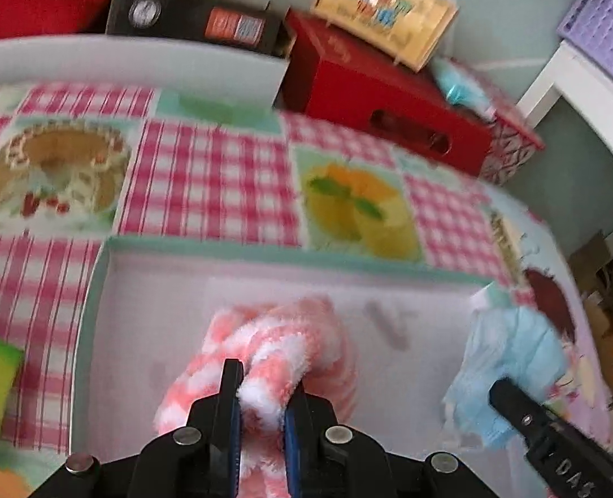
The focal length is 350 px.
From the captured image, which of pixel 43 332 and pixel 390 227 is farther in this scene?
pixel 390 227

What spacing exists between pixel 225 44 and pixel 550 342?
378 mm

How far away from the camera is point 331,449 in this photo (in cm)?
6.9

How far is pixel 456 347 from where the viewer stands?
0.795 feet

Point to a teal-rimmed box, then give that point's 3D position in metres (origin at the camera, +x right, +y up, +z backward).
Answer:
[94,297], at (-0.098, -0.021, -0.138)

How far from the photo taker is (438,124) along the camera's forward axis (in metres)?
0.469

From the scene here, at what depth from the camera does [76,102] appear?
23.3 cm

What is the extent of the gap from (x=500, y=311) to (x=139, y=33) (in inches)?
15.12

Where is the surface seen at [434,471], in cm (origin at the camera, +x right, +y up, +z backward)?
(3.0, -4.7, -6.1)

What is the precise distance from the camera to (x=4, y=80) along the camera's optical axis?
0.245 metres

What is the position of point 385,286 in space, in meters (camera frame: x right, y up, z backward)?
(0.056, -0.025, -0.238)

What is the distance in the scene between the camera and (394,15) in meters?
0.430

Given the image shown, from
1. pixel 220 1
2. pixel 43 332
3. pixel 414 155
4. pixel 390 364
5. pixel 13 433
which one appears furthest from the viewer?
pixel 414 155

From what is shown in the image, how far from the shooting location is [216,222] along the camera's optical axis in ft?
0.726

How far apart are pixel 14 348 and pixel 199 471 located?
0.122 meters

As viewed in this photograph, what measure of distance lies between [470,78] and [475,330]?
51.8cm

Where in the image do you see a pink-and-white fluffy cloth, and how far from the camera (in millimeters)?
(281, 345), 111 millimeters

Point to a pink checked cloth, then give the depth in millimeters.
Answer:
(201,186), 235 millimeters

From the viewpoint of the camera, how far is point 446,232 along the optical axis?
0.324m

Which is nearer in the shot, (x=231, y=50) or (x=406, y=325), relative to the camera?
(x=406, y=325)
